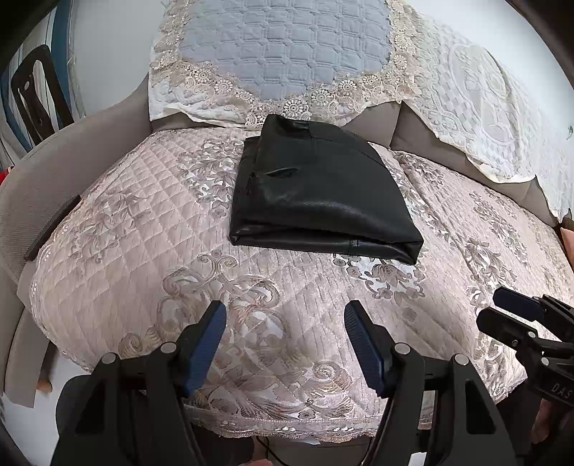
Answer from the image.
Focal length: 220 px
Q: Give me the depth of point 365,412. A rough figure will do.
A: 5 in.
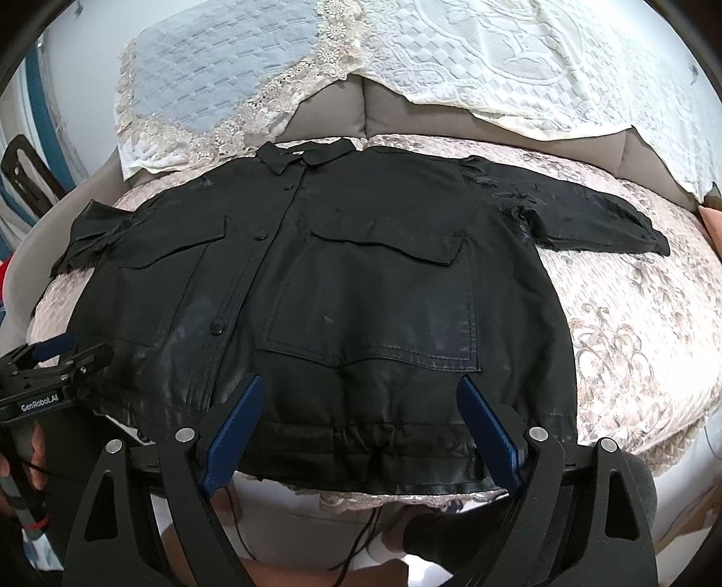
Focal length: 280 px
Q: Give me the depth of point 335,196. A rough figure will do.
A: 13 in.
